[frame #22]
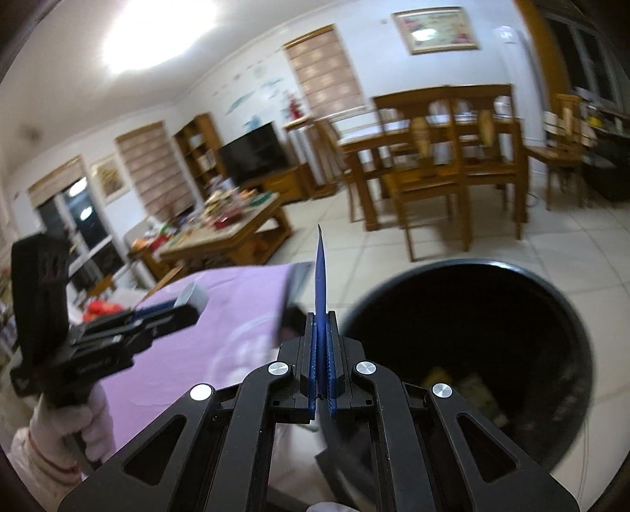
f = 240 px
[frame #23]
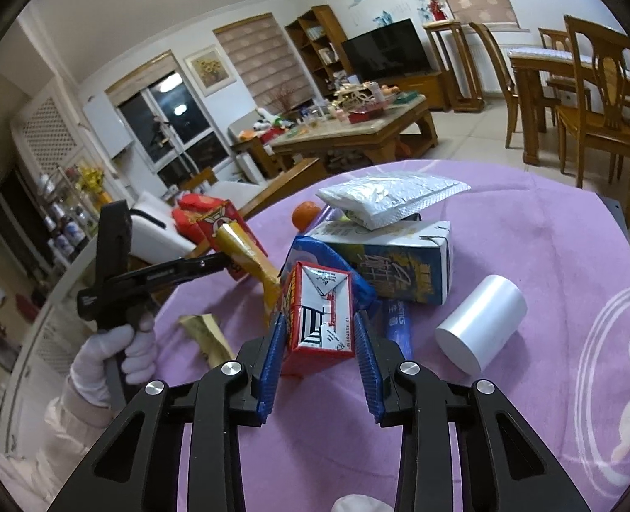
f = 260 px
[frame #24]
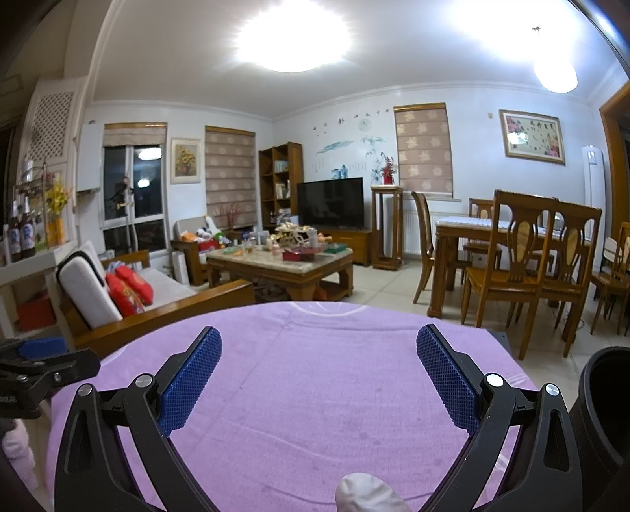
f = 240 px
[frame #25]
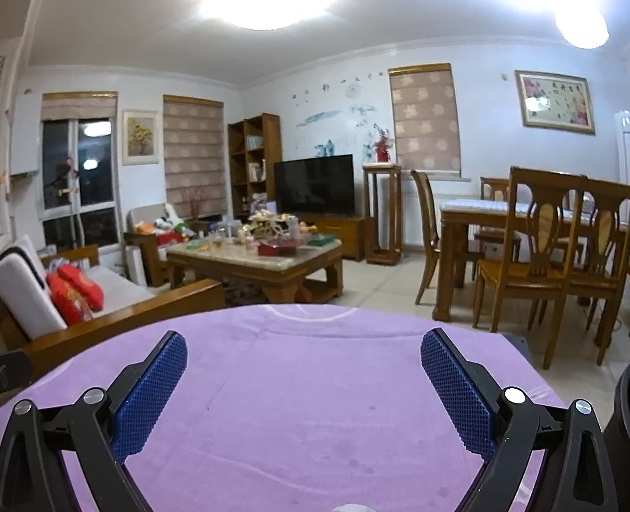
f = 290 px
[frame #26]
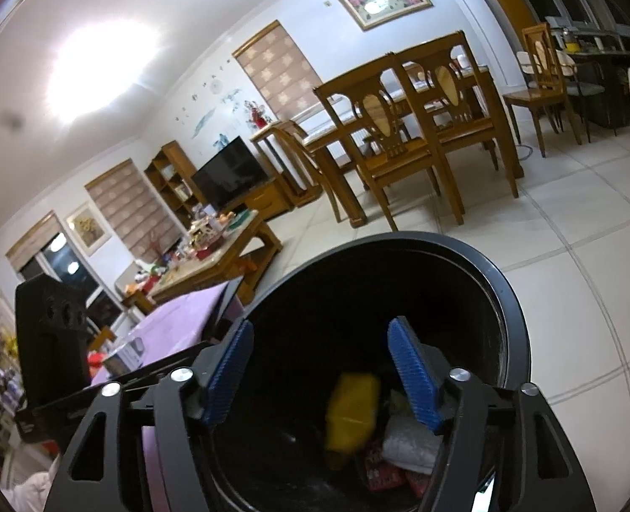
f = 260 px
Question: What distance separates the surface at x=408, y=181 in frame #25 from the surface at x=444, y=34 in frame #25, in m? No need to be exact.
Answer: Around 2.0 metres

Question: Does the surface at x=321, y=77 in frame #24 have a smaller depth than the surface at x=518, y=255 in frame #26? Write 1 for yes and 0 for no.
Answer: 0

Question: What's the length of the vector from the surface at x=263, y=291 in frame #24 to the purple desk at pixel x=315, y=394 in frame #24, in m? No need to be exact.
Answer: Around 2.1 metres

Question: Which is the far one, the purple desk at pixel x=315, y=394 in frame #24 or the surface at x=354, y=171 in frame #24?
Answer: The surface at x=354, y=171 in frame #24

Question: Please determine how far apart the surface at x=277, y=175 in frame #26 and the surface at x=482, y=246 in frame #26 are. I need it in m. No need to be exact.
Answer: Around 2.7 metres

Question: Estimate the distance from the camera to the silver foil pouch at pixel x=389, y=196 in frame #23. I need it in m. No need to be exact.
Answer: Around 0.2 metres

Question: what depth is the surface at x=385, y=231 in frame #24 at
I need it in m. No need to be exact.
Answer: Around 3.4 metres

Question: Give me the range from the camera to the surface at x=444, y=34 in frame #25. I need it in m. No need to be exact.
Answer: Around 2.5 metres

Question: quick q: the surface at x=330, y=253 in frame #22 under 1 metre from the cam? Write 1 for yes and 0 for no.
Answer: 0

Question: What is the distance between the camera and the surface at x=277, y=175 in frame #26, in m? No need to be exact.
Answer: Around 3.3 metres

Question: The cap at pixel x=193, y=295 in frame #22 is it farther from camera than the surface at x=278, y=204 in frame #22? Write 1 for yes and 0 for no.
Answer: 0

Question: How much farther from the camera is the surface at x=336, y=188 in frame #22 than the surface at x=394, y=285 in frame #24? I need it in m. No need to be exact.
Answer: 0.7 metres

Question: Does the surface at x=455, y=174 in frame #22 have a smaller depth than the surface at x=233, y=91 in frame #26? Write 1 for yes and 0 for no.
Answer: 1

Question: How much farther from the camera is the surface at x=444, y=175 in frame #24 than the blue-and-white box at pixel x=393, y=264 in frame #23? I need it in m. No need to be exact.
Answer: 2.7 metres

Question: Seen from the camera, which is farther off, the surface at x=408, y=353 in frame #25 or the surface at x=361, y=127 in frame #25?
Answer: The surface at x=361, y=127 in frame #25

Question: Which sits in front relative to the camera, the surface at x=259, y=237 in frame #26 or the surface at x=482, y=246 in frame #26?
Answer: The surface at x=482, y=246 in frame #26

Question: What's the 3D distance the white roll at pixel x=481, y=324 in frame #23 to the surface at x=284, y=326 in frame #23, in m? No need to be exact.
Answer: Around 0.1 metres

